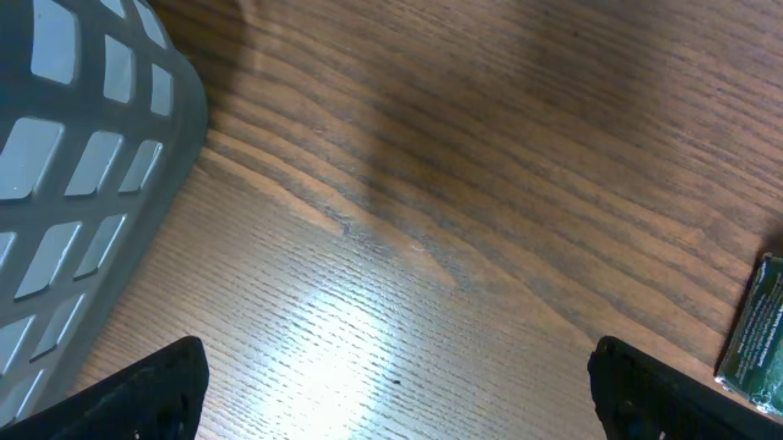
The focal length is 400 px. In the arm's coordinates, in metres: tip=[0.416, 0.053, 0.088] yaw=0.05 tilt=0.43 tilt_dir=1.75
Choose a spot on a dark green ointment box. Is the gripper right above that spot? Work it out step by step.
Dark green ointment box: pixel (749, 377)
Where the gripper would land: (406, 284)
Error right in the image ≈ 0.150 m
Error up in the image ≈ -0.035 m
Image right, in the arm's axes = (cos(yaw), sin(yaw)) = (cos(0.05), sin(0.05)) = (0.999, 0.050)
Image up, in the arm's axes = (-sin(yaw), cos(yaw)) = (-0.050, 0.999)
Move = error right × image right + error up × image up = 0.150 × (0.999, 0.050) + (-0.035) × (-0.050, 0.999) = (0.152, -0.027) m
Goal = tip + move = (0.416, 0.053) + (0.152, -0.027) = (0.568, 0.026) m
Length of the move = √(0.152² + (-0.027)²) = 0.154 m
Lined up (within 0.02 m)? 0.154 ≥ 0.02, so no
